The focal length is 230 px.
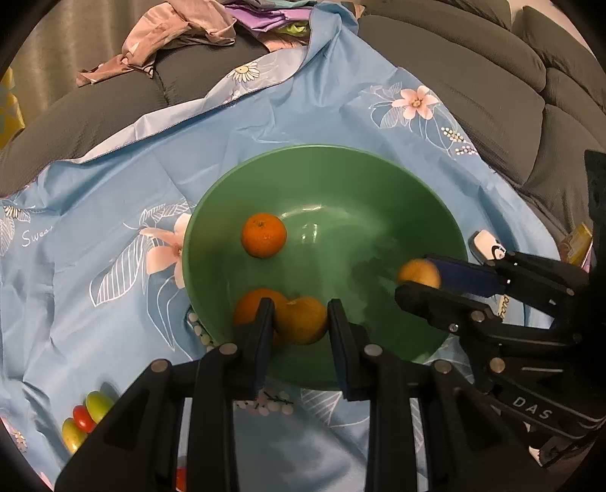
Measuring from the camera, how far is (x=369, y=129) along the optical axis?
418mm

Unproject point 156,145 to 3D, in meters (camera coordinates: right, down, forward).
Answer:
(-0.285, -0.197, 0.352)

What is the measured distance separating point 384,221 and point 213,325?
19.4 cm

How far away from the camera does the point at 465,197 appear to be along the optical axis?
0.320 m

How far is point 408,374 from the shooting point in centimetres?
6.6

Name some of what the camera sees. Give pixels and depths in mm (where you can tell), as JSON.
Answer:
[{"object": "grey sofa", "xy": [492, 87]}, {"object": "green bowl", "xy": [417, 212], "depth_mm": 197}, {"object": "yellow-brown round fruit", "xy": [303, 320], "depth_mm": 104}]

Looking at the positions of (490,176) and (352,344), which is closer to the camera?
(352,344)

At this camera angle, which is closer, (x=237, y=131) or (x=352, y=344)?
(x=352, y=344)

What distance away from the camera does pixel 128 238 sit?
0.739 feet

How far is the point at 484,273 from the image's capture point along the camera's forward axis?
105mm

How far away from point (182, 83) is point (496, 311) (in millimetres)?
649

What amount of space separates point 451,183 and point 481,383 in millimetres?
375

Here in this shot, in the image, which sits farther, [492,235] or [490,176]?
[490,176]

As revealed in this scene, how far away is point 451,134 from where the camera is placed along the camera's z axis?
0.385 metres

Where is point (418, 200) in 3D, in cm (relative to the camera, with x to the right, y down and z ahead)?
(10.5, -4.3, 19.2)

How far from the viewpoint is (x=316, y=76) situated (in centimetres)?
45.1

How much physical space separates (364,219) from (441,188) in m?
0.196

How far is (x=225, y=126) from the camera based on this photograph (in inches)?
14.62
